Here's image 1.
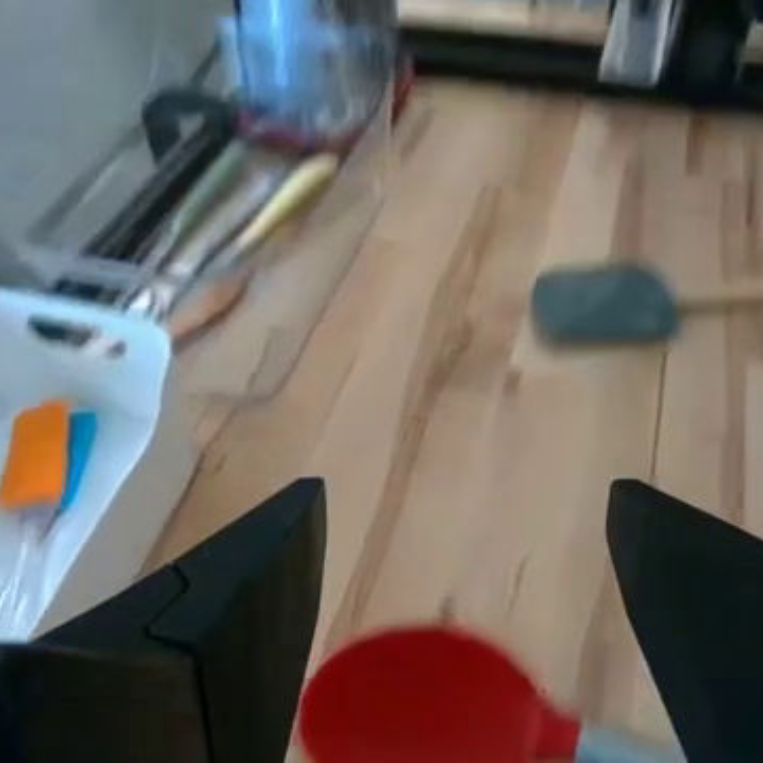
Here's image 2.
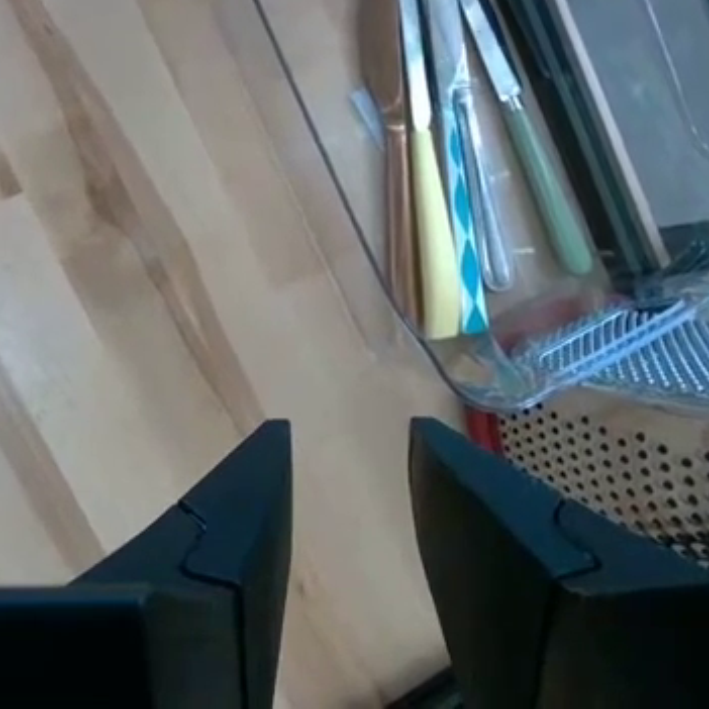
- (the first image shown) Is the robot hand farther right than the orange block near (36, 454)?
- yes
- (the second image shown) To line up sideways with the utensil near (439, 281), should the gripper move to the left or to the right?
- right
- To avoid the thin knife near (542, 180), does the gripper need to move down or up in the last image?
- down
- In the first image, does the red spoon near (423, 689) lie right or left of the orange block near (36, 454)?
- right
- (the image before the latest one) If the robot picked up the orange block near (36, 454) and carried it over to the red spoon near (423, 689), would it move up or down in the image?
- down
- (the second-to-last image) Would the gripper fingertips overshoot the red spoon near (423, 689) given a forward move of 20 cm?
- yes
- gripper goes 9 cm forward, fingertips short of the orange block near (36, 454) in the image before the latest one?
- yes
